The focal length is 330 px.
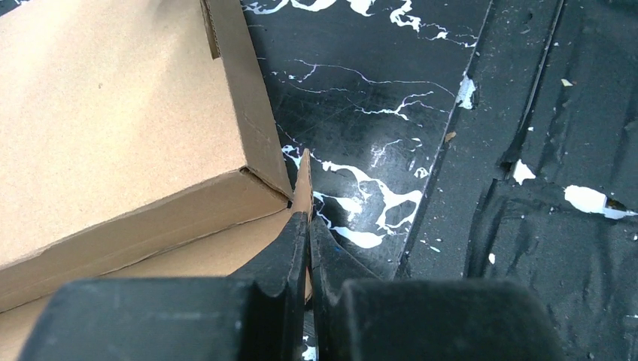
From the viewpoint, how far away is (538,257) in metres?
0.15

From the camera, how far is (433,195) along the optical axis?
0.19 meters

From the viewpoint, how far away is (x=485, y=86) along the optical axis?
197 millimetres

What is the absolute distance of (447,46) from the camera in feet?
0.64

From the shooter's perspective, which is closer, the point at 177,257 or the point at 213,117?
the point at 213,117

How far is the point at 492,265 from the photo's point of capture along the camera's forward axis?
15.6 centimetres

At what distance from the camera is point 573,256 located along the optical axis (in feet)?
0.49

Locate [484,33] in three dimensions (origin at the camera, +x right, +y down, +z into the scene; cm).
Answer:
(11.1, -9.7, 20.8)

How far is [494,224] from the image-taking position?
16.3cm

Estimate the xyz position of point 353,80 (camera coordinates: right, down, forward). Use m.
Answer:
(0.026, -0.065, 0.204)

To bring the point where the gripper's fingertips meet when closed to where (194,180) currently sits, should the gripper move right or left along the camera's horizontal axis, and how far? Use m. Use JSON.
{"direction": "left", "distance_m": 0.048}

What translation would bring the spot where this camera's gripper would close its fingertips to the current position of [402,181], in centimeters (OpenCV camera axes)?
(5.1, -1.9, 2.7)

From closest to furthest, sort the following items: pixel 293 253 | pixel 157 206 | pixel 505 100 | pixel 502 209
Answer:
1. pixel 293 253
2. pixel 157 206
3. pixel 502 209
4. pixel 505 100

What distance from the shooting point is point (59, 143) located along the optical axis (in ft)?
0.55

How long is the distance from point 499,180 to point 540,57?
0.08 meters

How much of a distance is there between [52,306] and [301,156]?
169 mm

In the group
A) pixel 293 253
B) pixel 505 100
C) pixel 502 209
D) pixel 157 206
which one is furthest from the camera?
pixel 505 100

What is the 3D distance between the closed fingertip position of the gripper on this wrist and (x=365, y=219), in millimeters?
40

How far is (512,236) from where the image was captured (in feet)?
0.52

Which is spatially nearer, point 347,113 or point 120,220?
point 120,220

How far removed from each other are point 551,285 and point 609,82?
0.11 m

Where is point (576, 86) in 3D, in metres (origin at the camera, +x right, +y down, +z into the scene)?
(0.140, -0.052, 0.171)

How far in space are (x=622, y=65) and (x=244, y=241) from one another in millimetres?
221

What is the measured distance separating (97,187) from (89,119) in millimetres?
42

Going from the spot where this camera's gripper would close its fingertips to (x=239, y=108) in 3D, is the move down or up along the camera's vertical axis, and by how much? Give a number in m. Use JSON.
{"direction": "up", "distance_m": 0.053}

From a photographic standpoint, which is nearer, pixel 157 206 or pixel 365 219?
pixel 157 206

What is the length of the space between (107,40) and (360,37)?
0.496 ft
